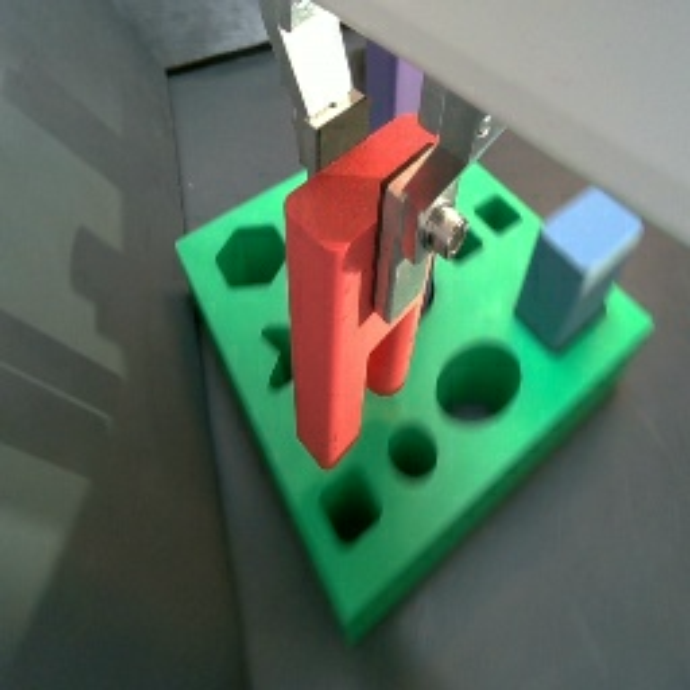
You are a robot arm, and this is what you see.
Operator: For this image, is the surface at (109, 623) less than 3 in away from the camera? Reply YES or NO.
Robot: NO
Operator: which is deeper the surface at (405, 160) or the surface at (626, 545)
Answer in a sentence.
Robot: Between the surface at (405, 160) and the surface at (626, 545), the greater distance from the camera belongs to the surface at (626, 545).
Operator: I want to know how far the board at pixel (578, 381) is from the camera. Answer in a sentence.
Robot: The image puts the board at pixel (578, 381) at a depth of 9.5 in.
Operator: Of the two, the surface at (20, 41) and the surface at (667, 548), which is closest to the camera? Answer in a sentence.
Robot: For the surface at (20, 41) versus the surface at (667, 548), closer to the camera is the surface at (667, 548).
Operator: Calculate the distance from the surface at (427, 661) to the board at pixel (578, 381). Answer in a sentence.
Robot: As the crow flies, the surface at (427, 661) to the board at pixel (578, 381) is 5.7 in.
Operator: Find the depth of the surface at (427, 661). Answer in a sentence.
Robot: Relative to the camera, the surface at (427, 661) sits at a depth of 8.7 in.
Operator: How far would I have to move to get from the surface at (109, 623) to the surface at (20, 41) in a straight line? Answer in a sentence.
Robot: The vector from the surface at (109, 623) to the surface at (20, 41) has a length of 13.9 in.
Operator: Say the depth of the surface at (642, 570). Answer in a sentence.
Robot: In camera coordinates, the surface at (642, 570) has a depth of 9.4 in.
